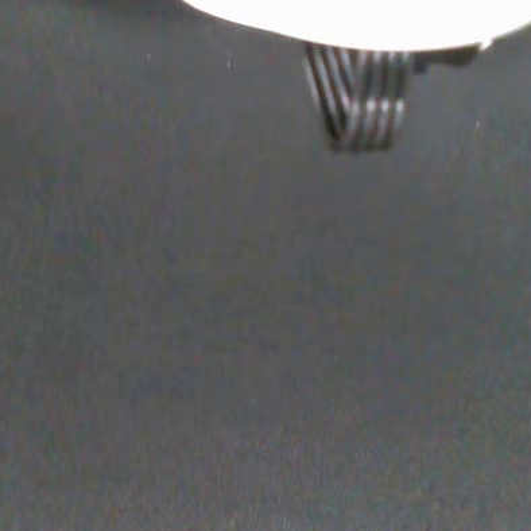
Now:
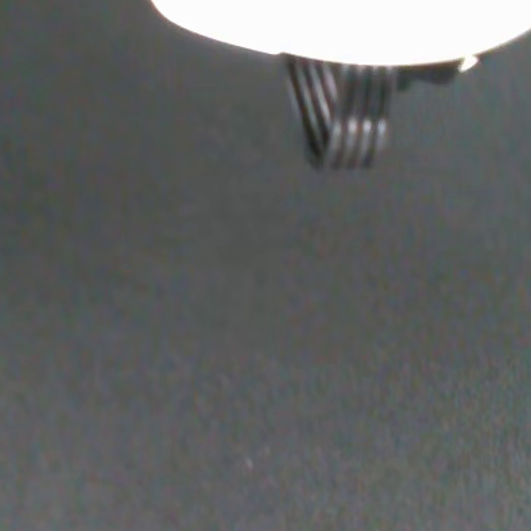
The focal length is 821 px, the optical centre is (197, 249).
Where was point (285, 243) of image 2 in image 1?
[236, 312]
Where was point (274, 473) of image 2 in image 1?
out of view
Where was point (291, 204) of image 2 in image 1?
[239, 274]
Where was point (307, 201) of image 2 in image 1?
[255, 270]
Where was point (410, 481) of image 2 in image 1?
out of view
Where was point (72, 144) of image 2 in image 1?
[29, 235]
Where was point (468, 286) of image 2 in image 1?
[424, 343]
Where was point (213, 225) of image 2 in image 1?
[165, 300]
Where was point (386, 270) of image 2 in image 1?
[339, 332]
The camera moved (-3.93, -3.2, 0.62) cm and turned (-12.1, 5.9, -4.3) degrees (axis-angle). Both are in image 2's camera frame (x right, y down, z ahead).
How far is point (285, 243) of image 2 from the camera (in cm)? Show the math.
In image 1: (236, 312)
Lens distortion: small
Without the rotation = (236, 312) rotated by (12.1, -5.9, 4.3) degrees = (153, 137)
Shift in x = 153 − 285 = -132 px
Pixels from centre = 153 − 197 = -44 px
Depth = (focal length × move right − pixels from centre × move ahead) / shift = (821 × (-3.93) − (-44) × 0.62) / (-132) = (-3226.53 − (-27.28)) / (-132) = -3199.25 / (-132) = 24.2 cm
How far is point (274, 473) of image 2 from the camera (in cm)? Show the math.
In image 1: out of view, so can't triangulate
Depth ≈ 24.6 cm
